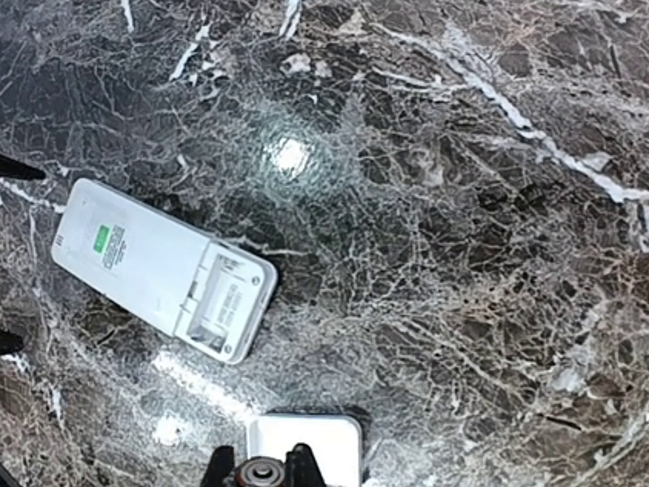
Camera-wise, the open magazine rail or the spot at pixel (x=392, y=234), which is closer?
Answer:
Open magazine rail not found
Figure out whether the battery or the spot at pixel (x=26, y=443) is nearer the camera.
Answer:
The battery
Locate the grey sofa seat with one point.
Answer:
Can't see any grey sofa seat
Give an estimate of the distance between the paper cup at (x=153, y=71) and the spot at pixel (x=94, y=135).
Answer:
Not found
